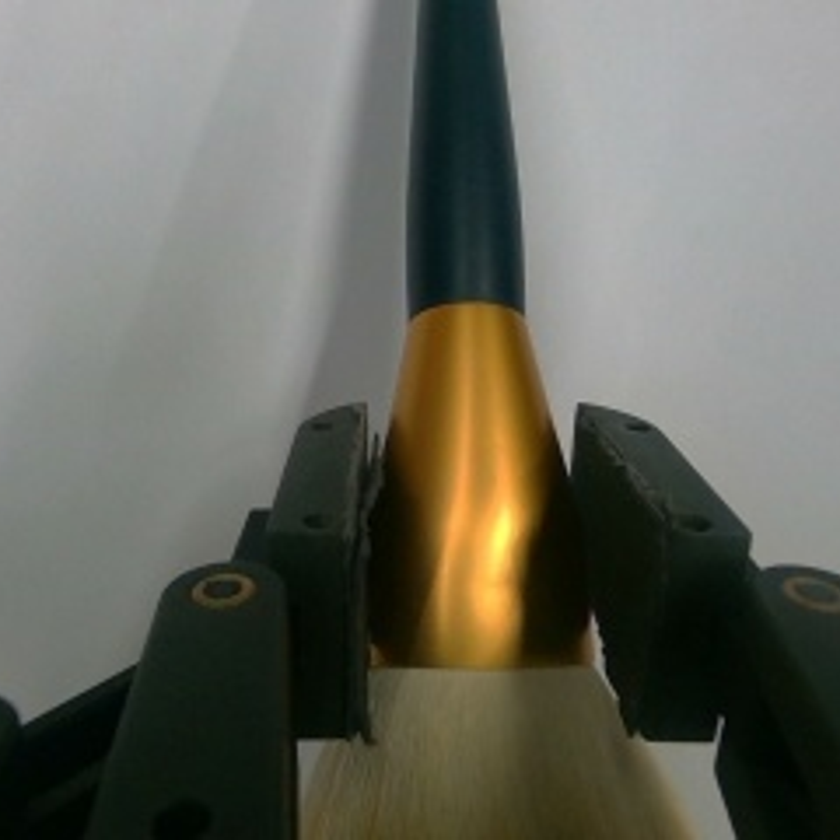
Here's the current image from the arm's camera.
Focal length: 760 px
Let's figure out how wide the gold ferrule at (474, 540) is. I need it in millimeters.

Close to 20 mm.

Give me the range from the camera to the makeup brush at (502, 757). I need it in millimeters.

Around 66 mm.

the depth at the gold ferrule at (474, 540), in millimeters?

Roughly 78 mm from the viewpoint.

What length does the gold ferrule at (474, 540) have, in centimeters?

Best guess, 4.0 cm.

